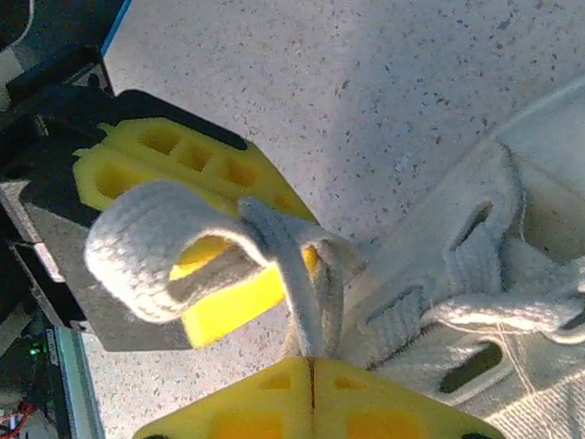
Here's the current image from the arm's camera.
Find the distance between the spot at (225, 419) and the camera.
Roughly 7.1 centimetres.

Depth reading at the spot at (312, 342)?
Roughly 10.1 centimetres.

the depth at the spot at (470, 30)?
Roughly 20.4 centimetres.

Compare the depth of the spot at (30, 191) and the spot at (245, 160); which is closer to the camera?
The spot at (30, 191).

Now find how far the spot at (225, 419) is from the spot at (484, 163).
Roughly 10.4 centimetres.

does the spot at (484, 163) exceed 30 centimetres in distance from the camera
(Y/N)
N.

